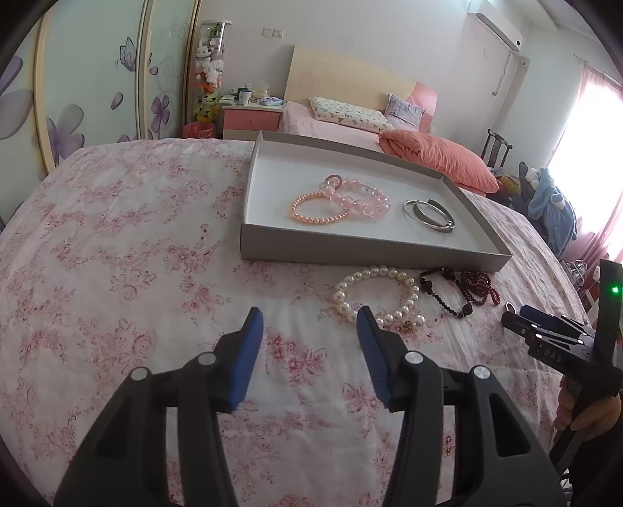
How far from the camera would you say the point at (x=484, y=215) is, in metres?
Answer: 0.378
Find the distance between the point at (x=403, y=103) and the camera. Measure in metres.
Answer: 1.721
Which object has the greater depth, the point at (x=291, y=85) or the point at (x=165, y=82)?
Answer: point at (x=291, y=85)
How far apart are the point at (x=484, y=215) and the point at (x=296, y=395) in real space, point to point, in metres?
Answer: 0.464
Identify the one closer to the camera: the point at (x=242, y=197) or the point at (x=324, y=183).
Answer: point at (x=242, y=197)
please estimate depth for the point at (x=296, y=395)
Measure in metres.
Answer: 0.119
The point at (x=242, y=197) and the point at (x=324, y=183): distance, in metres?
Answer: 0.095
